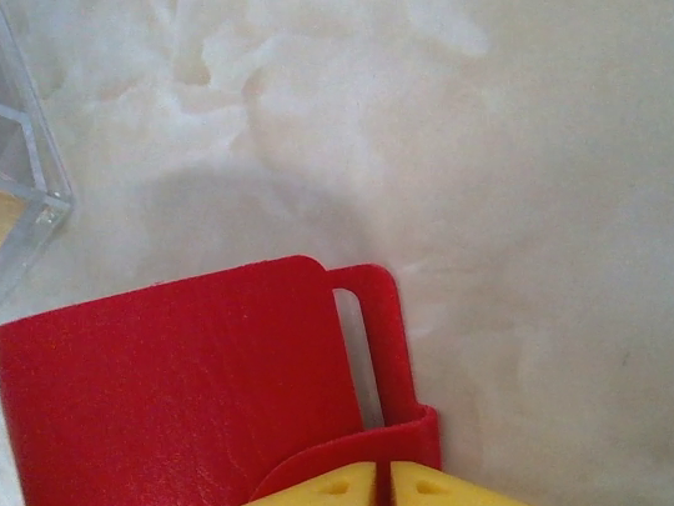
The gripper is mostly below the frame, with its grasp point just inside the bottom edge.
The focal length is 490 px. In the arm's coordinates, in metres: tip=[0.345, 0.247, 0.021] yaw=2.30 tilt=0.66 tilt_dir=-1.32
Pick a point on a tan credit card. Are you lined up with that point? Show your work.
Tan credit card: at (1, 210)
Where the gripper would land, going straight down: (412, 463)
Error right in the image ≈ -0.148 m
Error up in the image ≈ 0.054 m
Image right, in the arm's axes = (cos(yaw), sin(yaw)) = (cos(2.30), sin(2.30)) = (-0.666, 0.746)
Image up, in the arm's axes = (-sin(yaw), cos(yaw)) = (-0.746, -0.666)
Move = error right × image right + error up × image up = -0.148 × (-0.666, 0.746) + 0.054 × (-0.746, -0.666) = (0.058, -0.146) m
New position = tip + move = (0.345, 0.247) + (0.058, -0.146) = (0.403, 0.101) m
Distance to move = √(0.058² + (-0.146)²) = 0.157 m
Lined up (within 0.02 m)? 0.157 ≥ 0.02, so no
